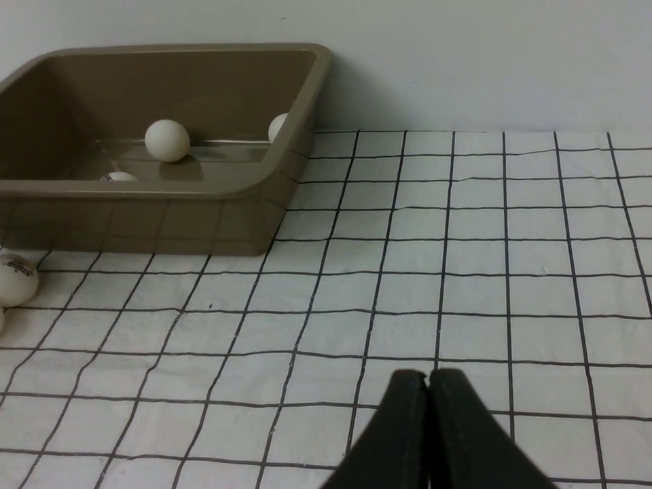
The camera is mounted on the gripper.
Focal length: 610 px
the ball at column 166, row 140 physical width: 4 centimetres
